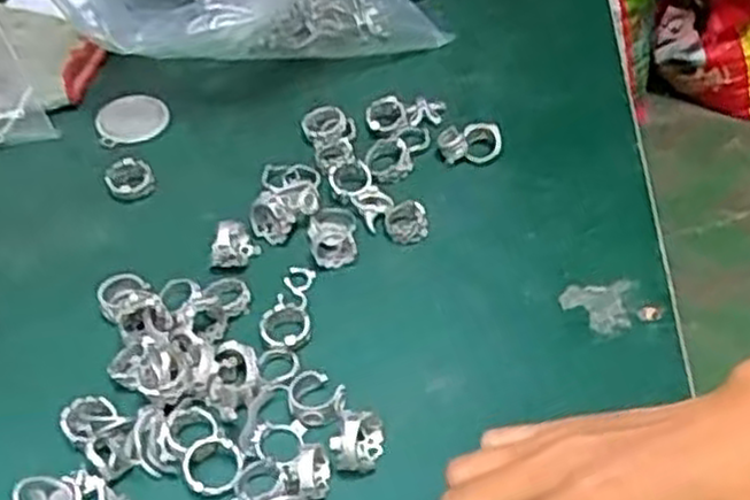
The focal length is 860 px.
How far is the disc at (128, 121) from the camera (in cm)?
49.4
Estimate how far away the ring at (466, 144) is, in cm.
46.9
